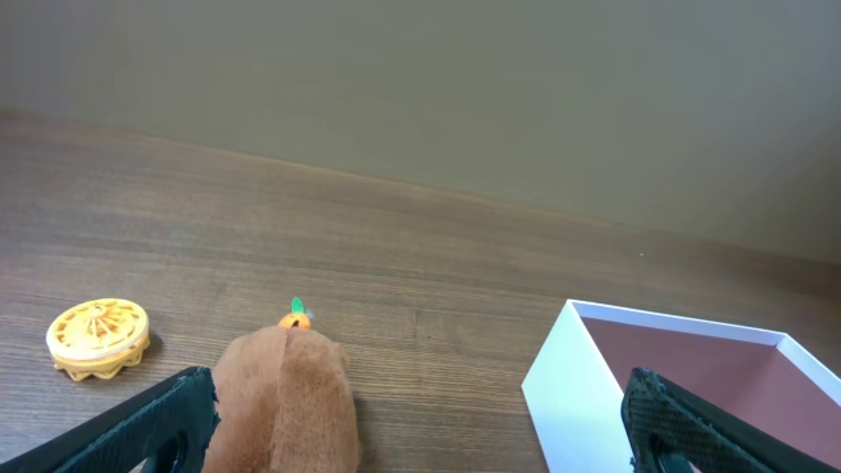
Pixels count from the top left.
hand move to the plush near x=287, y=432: 5.7cm to the left, 8.2cm down, 5.5cm forward
